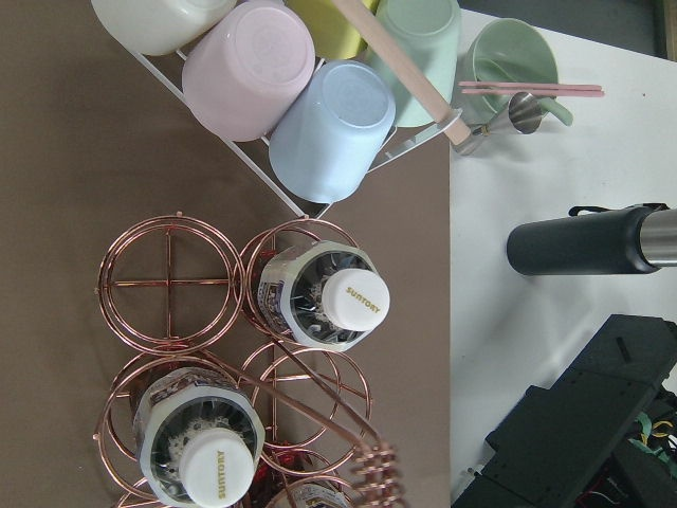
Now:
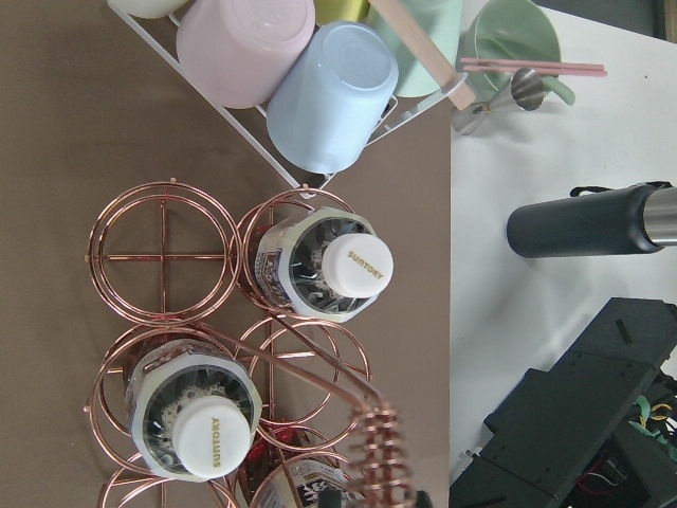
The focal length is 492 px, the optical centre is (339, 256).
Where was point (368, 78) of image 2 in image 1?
[366, 116]
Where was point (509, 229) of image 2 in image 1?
[509, 247]
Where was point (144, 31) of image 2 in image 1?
[152, 65]
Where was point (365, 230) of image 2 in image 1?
[364, 263]
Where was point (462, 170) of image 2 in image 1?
[462, 190]
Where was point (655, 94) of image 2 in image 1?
[653, 112]
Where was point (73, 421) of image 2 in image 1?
[81, 446]
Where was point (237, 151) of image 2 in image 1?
[241, 179]
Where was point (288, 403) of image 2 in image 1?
[290, 425]
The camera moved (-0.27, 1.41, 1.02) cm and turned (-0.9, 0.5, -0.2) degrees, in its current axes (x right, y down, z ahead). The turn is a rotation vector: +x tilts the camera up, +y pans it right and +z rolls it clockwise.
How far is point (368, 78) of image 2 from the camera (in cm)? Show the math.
In image 1: (366, 116)
Lens distortion: small
With the camera's turn undone = (366, 116) rotated by (0.9, -0.5, 0.2) degrees = (362, 108)
Shift in y = 108 − 78 = 30 px
Pixels from centre = 108 − 256 = -148 px
Depth = (focal length × move down − pixels from centre × move ahead) / shift = (492 × 1.41 − (-148) × 1.02) / 30 = (693.72 − (-150.96)) / 30 = 844.68 / 30 = 28.2 cm
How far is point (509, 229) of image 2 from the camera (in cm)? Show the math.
In image 1: (509, 247)
Lens distortion: small
With the camera's turn undone = (509, 247) rotated by (0.9, -0.5, 0.2) degrees = (504, 240)
Shift in y = 240 − 229 = 11 px
Pixels from centre = 240 − 256 = -16 px
Depth = (focal length × move down − pixels from centre × move ahead) / shift = (492 × 1.41 − (-16) × 1.02) / 11 = (693.72 − (-16.32)) / 11 = 710.04 / 11 = 64.5 cm
